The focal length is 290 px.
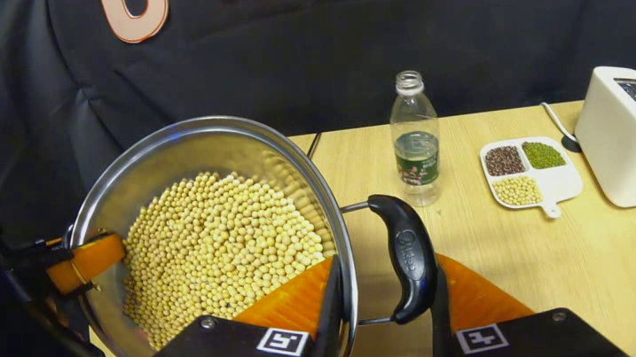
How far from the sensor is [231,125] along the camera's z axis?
212 millimetres

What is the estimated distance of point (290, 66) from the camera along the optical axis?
537 mm

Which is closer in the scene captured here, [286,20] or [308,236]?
[308,236]

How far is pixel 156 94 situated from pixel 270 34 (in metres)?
0.39

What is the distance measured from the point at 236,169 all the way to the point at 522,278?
343mm

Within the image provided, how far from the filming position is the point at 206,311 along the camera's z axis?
7.58 inches

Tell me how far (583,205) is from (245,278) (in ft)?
1.41

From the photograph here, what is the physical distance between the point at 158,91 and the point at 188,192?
0.55 meters

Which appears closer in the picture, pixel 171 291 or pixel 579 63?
pixel 171 291

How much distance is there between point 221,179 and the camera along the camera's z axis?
0.26 metres

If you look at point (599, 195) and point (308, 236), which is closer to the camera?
point (308, 236)

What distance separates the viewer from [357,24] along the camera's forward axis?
1.447 feet

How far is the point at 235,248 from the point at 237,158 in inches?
3.35

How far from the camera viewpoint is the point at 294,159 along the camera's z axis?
17.7 centimetres

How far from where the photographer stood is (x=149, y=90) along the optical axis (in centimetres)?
63.3

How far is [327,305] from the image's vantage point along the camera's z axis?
107mm

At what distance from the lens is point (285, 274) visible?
200 millimetres

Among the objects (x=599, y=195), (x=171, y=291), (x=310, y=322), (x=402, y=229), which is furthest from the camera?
(x=599, y=195)

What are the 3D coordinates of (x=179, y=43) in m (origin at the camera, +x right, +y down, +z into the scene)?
(-0.332, -0.315, 0.510)

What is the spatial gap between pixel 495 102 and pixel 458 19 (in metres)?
0.24

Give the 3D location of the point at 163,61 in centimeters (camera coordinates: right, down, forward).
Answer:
(-39.1, -28.7, 55.0)

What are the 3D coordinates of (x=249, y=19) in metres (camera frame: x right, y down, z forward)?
(-0.153, -0.340, 0.459)

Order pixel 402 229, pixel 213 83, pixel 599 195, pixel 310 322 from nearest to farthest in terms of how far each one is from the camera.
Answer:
pixel 310 322 < pixel 402 229 < pixel 599 195 < pixel 213 83
